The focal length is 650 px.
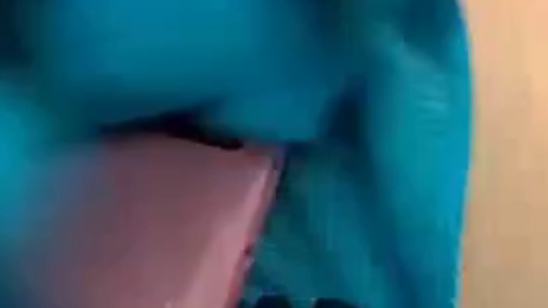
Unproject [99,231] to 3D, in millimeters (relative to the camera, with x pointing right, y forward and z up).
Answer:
(-30, 110, -13)

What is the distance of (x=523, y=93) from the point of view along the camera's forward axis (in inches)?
5.18

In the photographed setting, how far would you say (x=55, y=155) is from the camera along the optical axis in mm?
118

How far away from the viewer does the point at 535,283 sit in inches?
4.45

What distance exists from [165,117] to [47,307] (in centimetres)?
4.0

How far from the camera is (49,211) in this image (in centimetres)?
11.3

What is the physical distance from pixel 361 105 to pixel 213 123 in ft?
0.09

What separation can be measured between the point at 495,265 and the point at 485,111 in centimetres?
3.2

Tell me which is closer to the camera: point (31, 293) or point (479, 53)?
point (31, 293)

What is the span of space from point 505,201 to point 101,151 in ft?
0.25

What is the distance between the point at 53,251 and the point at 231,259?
0.101 ft

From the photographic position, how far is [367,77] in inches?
4.95

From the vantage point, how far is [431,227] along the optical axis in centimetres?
11.3

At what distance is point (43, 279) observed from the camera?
108 millimetres

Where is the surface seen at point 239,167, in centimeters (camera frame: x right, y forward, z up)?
(-0.6, 11.6, -0.3)

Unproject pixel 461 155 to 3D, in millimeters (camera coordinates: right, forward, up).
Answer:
(34, 119, 0)

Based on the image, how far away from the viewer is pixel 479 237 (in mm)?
117

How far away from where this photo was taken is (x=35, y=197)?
114mm
